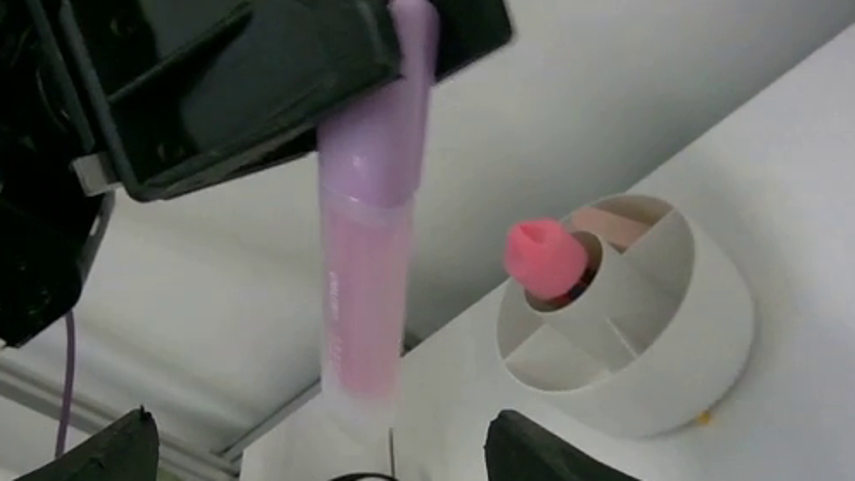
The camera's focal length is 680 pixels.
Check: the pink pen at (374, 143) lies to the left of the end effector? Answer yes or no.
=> No.
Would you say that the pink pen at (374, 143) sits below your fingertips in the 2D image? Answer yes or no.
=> No.
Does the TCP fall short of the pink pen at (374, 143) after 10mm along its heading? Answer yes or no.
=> Yes.
